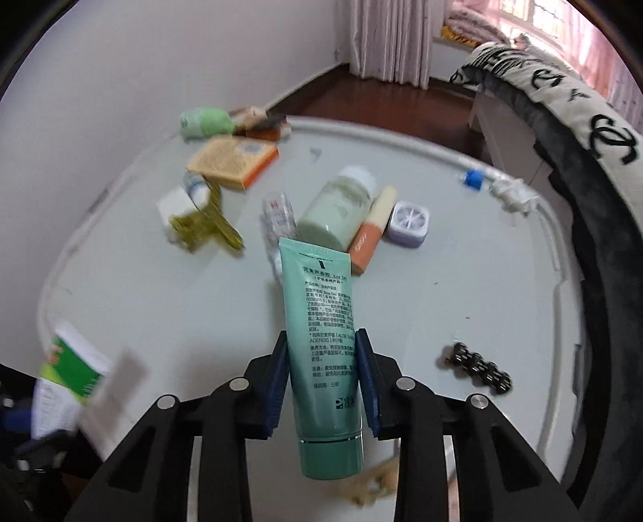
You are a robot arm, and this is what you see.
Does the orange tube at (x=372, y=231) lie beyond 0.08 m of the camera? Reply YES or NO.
YES
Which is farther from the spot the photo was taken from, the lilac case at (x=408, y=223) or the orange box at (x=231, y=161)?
The orange box
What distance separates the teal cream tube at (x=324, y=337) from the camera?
Roughly 0.101 m
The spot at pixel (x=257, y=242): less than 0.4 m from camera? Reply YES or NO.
YES
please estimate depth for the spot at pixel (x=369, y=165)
Roughly 0.239 m
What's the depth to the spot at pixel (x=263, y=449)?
Roughly 0.123 m
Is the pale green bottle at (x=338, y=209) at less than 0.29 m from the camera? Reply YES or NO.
YES
